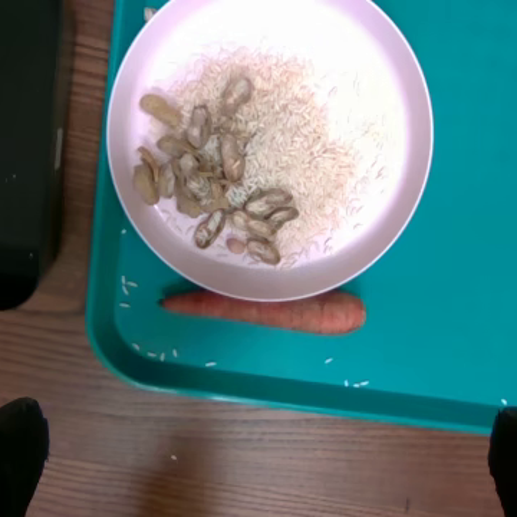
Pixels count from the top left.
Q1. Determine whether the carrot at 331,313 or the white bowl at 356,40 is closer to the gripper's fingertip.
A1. The carrot

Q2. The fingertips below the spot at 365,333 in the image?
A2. Yes

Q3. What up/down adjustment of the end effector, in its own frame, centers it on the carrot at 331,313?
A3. Down 8.5 cm

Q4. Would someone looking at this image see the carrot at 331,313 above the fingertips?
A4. Yes

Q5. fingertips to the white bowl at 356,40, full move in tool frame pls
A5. Right 5.0 cm, up 6.7 cm and forward 22.6 cm

